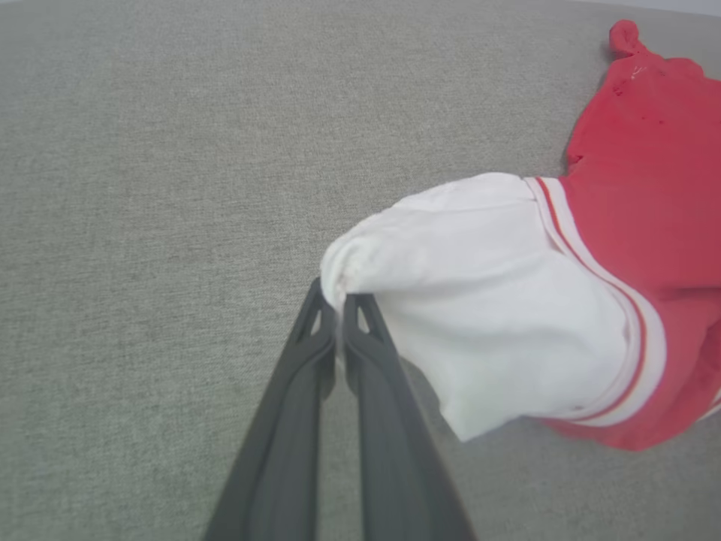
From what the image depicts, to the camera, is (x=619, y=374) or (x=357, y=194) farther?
(x=357, y=194)

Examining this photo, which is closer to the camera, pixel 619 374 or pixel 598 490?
pixel 619 374

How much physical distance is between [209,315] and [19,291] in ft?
0.283

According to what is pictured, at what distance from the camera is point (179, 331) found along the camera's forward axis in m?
0.157

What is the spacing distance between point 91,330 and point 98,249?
0.134 ft

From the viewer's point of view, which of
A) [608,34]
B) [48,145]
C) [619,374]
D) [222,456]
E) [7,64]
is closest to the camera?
[619,374]

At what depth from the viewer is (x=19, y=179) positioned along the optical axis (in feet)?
0.610

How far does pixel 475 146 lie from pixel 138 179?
19.7 cm

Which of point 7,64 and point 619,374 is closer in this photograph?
point 619,374

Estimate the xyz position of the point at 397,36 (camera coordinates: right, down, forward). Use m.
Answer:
(0.031, -0.193, 0.293)

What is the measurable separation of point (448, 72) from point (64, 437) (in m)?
0.308

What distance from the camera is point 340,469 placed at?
0.145 m

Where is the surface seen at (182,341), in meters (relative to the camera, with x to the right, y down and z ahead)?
(-0.076, 0.030, 0.156)

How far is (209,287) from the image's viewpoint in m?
0.168

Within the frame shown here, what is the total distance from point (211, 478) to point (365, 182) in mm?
157

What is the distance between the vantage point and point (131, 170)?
19.4 centimetres

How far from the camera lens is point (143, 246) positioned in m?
0.173

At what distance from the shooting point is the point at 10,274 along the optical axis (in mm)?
160

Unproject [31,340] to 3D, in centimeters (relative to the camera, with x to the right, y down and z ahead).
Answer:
(-13.8, 3.0, 14.9)

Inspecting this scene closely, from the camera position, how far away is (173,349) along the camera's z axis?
0.505 feet

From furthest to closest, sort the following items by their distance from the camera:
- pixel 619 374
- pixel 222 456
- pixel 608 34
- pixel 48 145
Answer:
pixel 608 34 > pixel 48 145 > pixel 222 456 > pixel 619 374

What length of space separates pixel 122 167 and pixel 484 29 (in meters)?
0.309

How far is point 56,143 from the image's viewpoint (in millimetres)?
200
